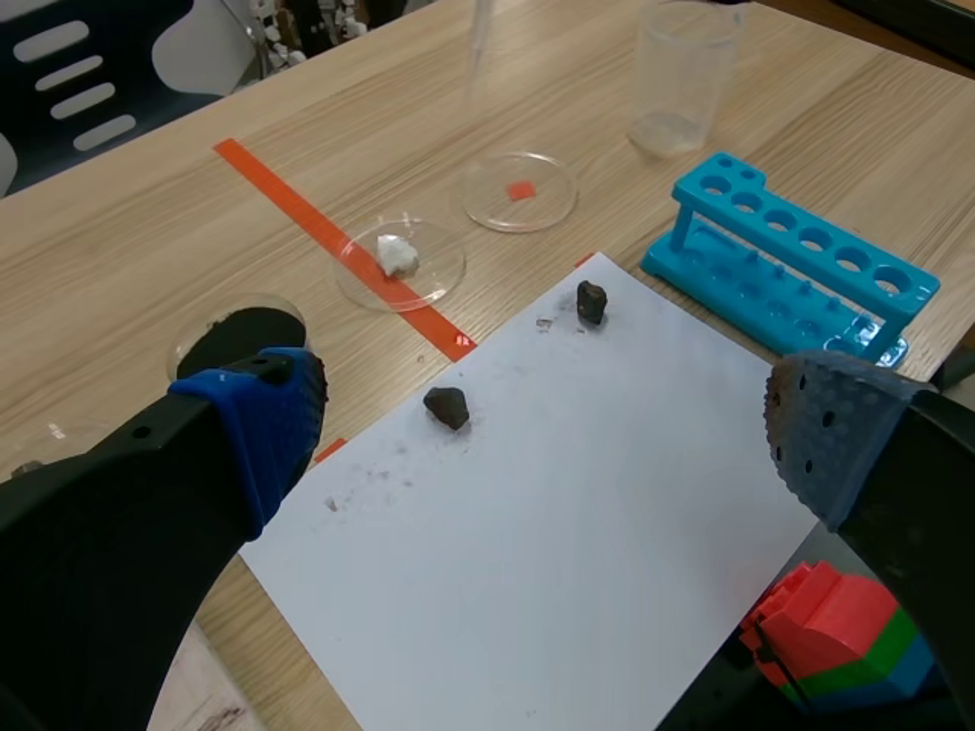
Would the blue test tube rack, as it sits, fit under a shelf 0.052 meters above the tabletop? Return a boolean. false
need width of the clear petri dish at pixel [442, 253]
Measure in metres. 0.09 meters
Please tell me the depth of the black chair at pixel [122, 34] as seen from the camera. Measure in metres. 0.95 meters
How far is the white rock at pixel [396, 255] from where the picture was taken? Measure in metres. 0.42 meters
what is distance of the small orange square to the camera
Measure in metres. 0.47 meters
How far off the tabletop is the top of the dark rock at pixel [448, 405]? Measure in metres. 0.02 meters
